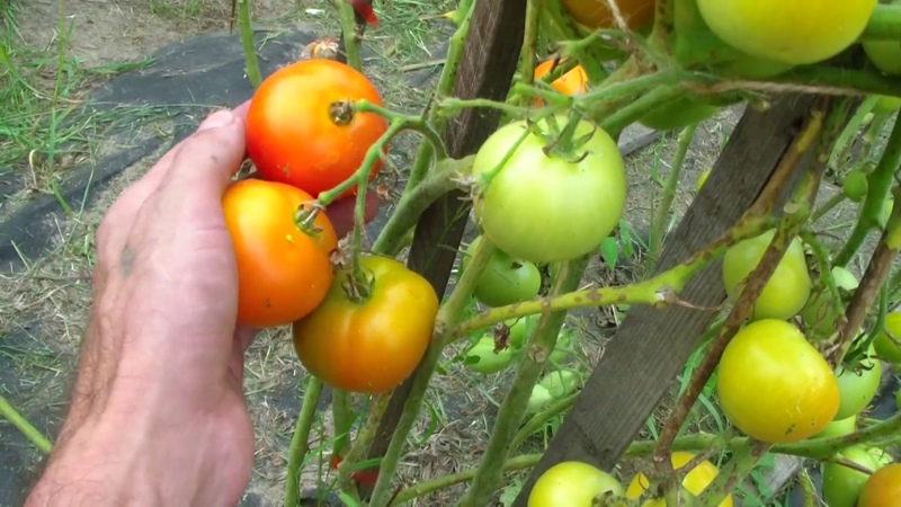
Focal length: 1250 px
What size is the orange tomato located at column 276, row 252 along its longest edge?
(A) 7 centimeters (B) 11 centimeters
A
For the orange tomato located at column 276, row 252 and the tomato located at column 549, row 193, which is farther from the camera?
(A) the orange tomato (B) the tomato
A
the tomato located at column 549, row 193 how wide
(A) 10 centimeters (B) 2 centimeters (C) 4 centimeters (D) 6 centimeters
D
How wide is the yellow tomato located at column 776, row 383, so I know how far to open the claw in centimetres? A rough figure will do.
6 centimeters
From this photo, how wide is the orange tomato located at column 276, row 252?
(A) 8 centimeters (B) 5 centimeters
B
